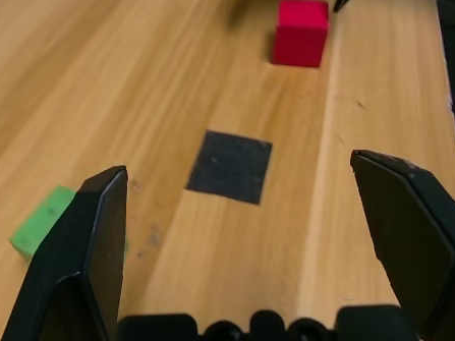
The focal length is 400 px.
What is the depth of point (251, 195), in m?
0.26
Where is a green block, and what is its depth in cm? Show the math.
Pixel: (26, 239)
Opposite edges: (19, 251), (63, 187)
Span in pixels = √((63 - 19)² + (251 - 187)²) = 78 px
Actual span ≈ 4.1 cm
Depth = focal length × actual span / span in pixels = 400 × 4.1 / 78 = 21.0 cm
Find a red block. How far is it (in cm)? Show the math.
Pixel: (303, 18)
Opposite edges: (296, 65), (306, 0)
Span in pixels = √((306 - 296)² + (65 - 0)²) = 66 px
Actual span ≈ 5.5 cm
Depth = focal length × actual span / span in pixels = 400 × 5.5 / 66 = 33.3 cm
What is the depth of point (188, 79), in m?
0.35
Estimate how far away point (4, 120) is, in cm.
31.7
